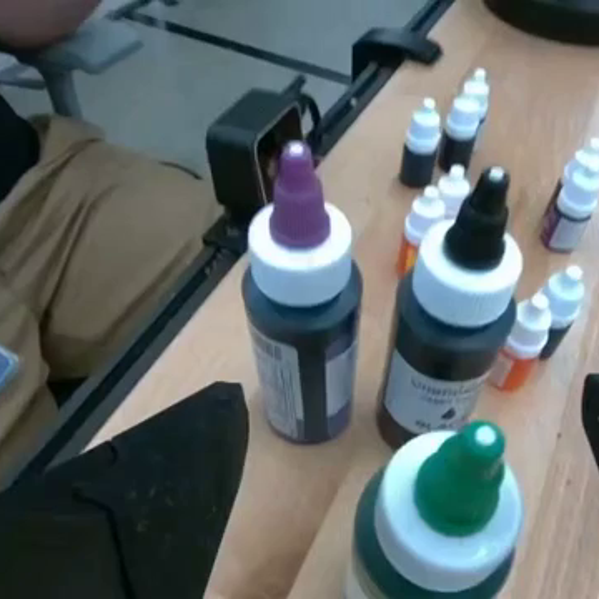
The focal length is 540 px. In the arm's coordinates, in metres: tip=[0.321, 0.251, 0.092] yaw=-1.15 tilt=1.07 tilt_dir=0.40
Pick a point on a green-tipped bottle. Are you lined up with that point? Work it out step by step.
Green-tipped bottle: at (440, 501)
Spot straight below the gripper: (392, 547)
Error right in the image ~ 0.002 m
Error up in the image ~ -0.023 m (measured in the arm's xy plane; from this camera angle, the point appears above the landing spot)
Image right, in the arm's axes = (cos(yaw), sin(yaw)) = (cos(-1.15), sin(-1.15)) = (0.408, -0.913)
Image up, in the arm's axes = (-sin(yaw), cos(yaw)) = (0.913, 0.408)
Move = error right * image right + error up * image up = 0.002 * (0.408, -0.913) + (-0.023) * (0.913, 0.408) = (-0.020, -0.011) m
New position = tip + move = (0.321, 0.251) + (-0.020, -0.011) = (0.301, 0.240) m
Distance to move = sqrt((-0.020)**2 + (-0.011)**2) = 0.023 m
Lined up (within 0.02 m)? 0.023 >= 0.02, so no
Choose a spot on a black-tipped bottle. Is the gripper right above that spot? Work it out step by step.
Black-tipped bottle: at (456, 316)
Spot straight below the gripper: (392, 547)
Error right in the image ~ 0.013 m
Error up in the image ~ 0.034 m
Image right, in the arm's axes = (cos(yaw), sin(yaw)) = (cos(-1.15), sin(-1.15)) = (0.408, -0.913)
Image up, in the arm's axes = (-sin(yaw), cos(yaw)) = (0.913, 0.408)
Move = error right * image right + error up * image up = 0.013 * (0.408, -0.913) + 0.034 * (0.913, 0.408) = (0.036, 0.002) m
New position = tip + move = (0.321, 0.251) + (0.036, 0.002) = (0.357, 0.253) m
Distance to move = sqrt(0.036**2 + 0.002**2) = 0.036 m
Lined up (within 0.02 m)? 0.036 >= 0.02, so no
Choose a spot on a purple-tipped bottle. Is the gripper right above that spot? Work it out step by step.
Purple-tipped bottle: at (300, 316)
Spot straight below the gripper: (392, 547)
Error right in the image ~ -0.028 m
Error up in the image ~ 0.037 m
Image right, in the arm's axes = (cos(yaw), sin(yaw)) = (cos(-1.15), sin(-1.15)) = (0.408, -0.913)
Image up, in the arm's axes = (-sin(yaw), cos(yaw)) = (0.913, 0.408)
Move = error right * image right + error up * image up = -0.028 * (0.408, -0.913) + 0.037 * (0.913, 0.408) = (0.022, 0.041) m
New position = tip + move = (0.321, 0.251) + (0.022, 0.041) = (0.343, 0.292) m
Distance to move = sqrt(0.022**2 + 0.041**2) = 0.047 m
Lined up (within 0.02 m)? 0.047 >= 0.02, so no
